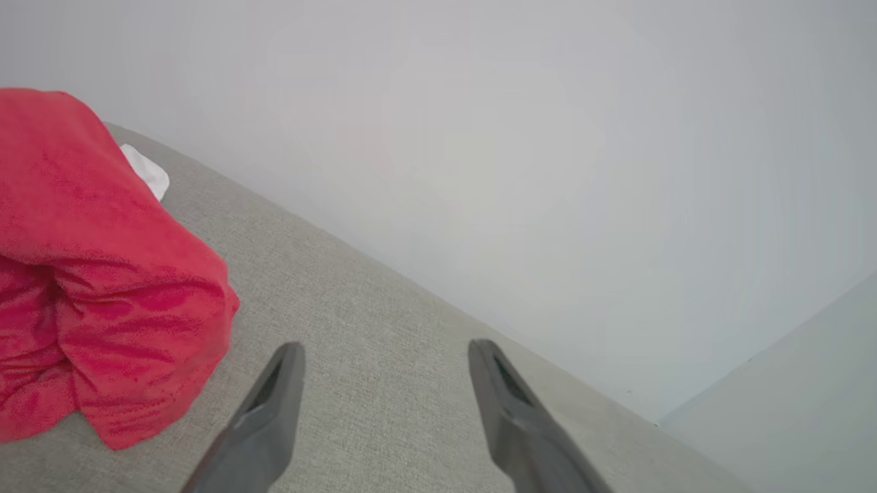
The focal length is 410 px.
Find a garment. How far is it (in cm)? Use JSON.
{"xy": [22, 260], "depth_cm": 13.8}
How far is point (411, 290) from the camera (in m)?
0.423
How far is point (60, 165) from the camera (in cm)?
14.6
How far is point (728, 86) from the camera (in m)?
0.465
